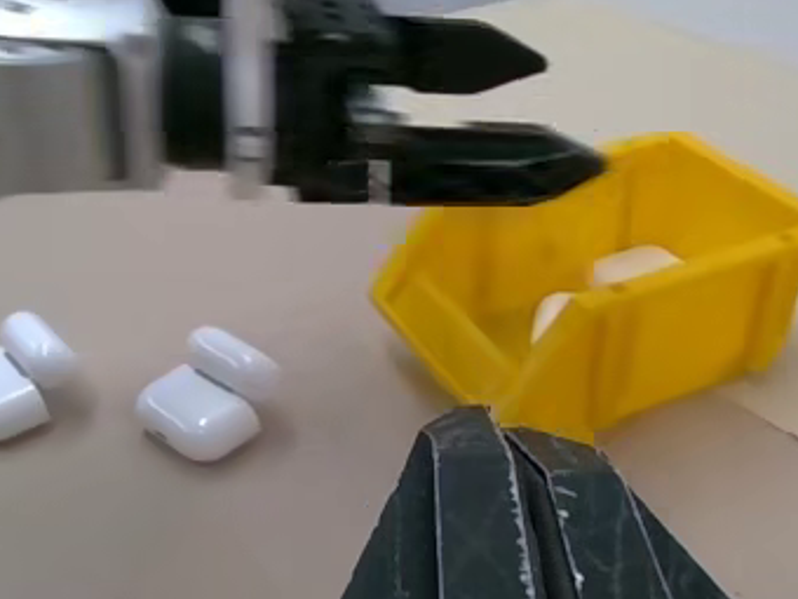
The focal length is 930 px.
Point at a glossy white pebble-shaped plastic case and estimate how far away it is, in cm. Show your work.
Pixel: (186, 407)
Edge pixels: (176, 451), (217, 383)
Apparent size = √((217 - 176)² + (451 - 383)²) = 79 px
Real size ≈ 3.2 cm
Distance = focal length × real size / apparent size = 930 × 3.2 / 79 = 37.7 cm
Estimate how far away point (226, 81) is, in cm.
29.1
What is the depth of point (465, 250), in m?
0.43
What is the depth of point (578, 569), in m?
0.07
